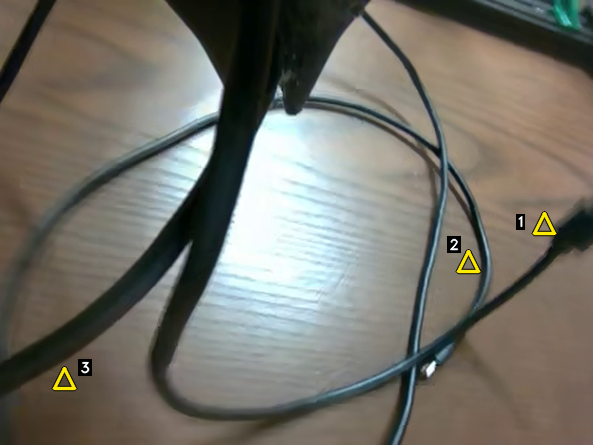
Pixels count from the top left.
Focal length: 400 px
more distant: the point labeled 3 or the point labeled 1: point labeled 1
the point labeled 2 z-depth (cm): 23.6
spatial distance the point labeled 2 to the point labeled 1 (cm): 7.9
